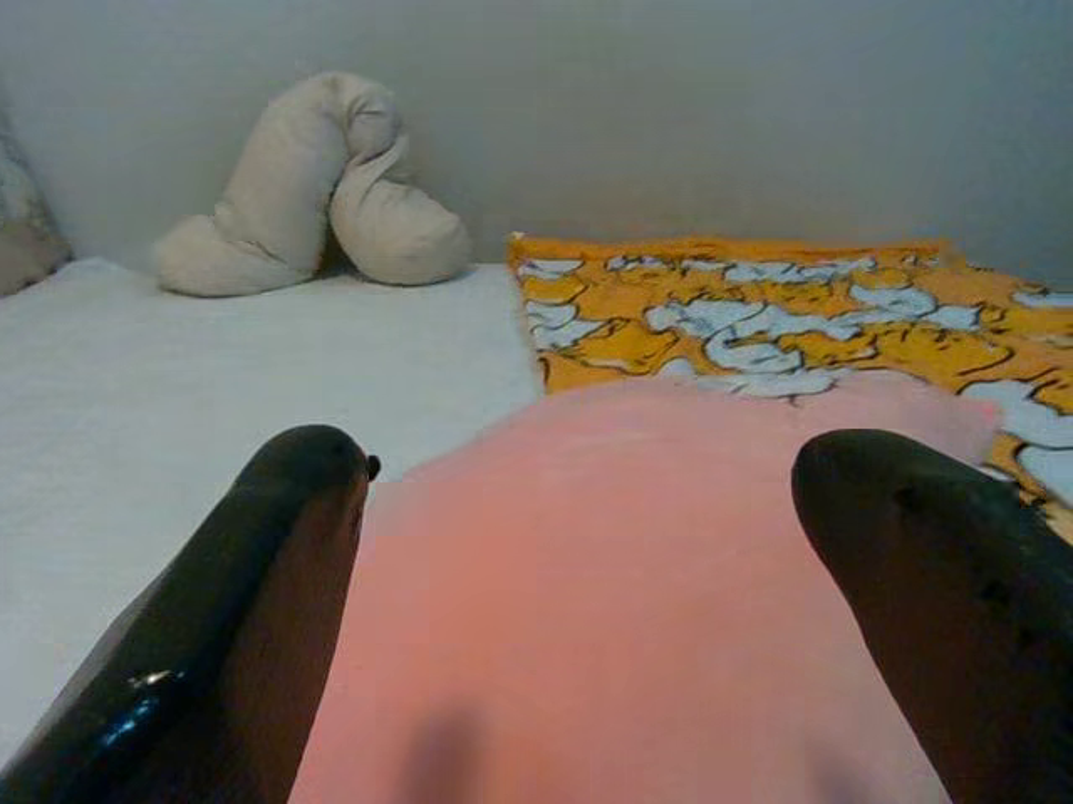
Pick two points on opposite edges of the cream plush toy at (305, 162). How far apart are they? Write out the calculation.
Real span ≈ 26.5 cm
Edges: (301, 84), (313, 275)
Span in the image = √((313 − 301)² + (275 − 84)²) = 191 px
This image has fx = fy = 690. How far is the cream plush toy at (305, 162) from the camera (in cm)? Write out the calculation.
Distance = focal length × real span / span in the image = 690 × 26.5 / 191 = 95.7 cm
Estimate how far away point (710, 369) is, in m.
0.669
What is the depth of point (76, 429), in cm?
59.0
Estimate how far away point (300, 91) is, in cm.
95.7
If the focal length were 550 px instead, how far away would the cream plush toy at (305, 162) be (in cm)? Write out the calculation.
Distance = focal length × real span / span in the image = 550 × 26.5 / 191 = 76.3 cm
